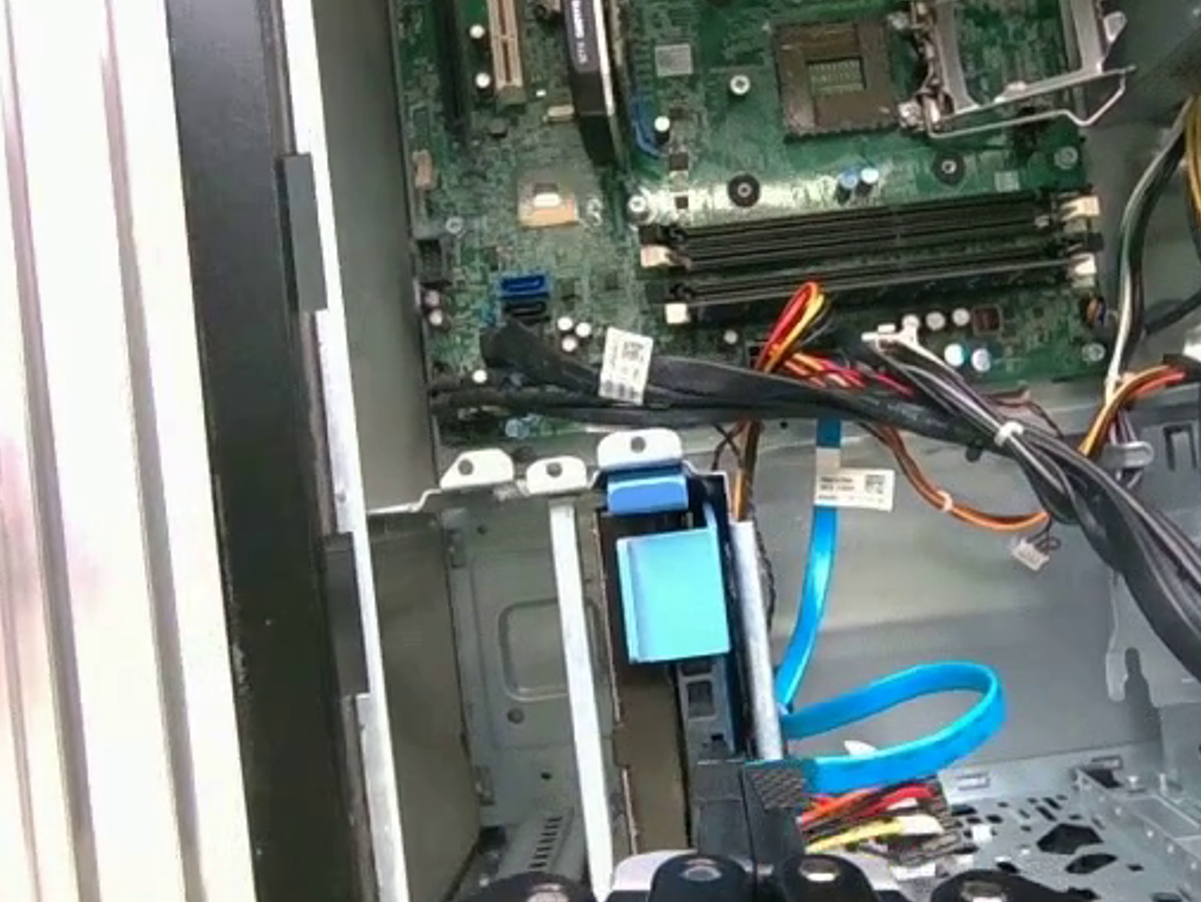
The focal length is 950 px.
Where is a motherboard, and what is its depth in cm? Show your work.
Position in the image: (696, 91)
Opposite edges: (406, 140), (1074, 107)
Apparent span = sqrt((1074 - 406)**2 + (140 - 107)**2) = 669 px
Actual span ~ 23.8 cm
Distance = focal length * actual span / apparent span = 950 * 23.8 / 669 = 33.8 cm
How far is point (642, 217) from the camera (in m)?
0.34
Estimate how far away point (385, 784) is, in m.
0.18
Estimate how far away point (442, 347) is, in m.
0.34
